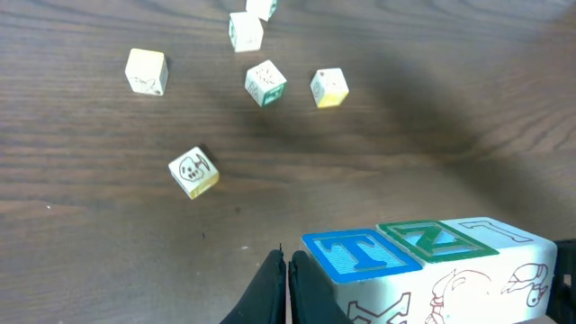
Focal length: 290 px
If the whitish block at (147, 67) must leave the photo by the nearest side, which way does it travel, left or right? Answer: Left
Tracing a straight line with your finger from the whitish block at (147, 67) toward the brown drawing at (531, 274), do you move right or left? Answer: Right
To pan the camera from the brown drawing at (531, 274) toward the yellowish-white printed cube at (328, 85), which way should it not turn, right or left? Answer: Right
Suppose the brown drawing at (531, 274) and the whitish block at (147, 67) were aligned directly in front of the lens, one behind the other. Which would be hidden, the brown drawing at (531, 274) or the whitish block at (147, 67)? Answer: The whitish block
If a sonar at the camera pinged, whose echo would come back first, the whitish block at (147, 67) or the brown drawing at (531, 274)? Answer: The brown drawing
